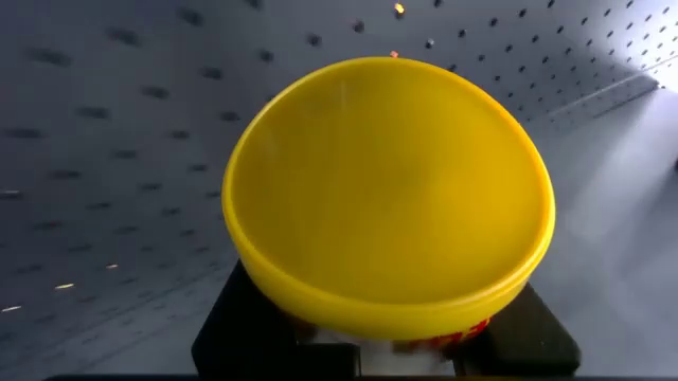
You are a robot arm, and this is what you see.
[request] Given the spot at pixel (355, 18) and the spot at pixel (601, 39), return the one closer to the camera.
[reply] spot at pixel (355, 18)
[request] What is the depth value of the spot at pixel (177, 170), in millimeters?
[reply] 217
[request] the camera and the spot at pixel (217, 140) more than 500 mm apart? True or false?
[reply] false
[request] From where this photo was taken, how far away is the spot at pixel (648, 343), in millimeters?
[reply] 273
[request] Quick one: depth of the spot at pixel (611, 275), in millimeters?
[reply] 307
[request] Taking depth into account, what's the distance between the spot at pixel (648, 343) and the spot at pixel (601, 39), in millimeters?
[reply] 263
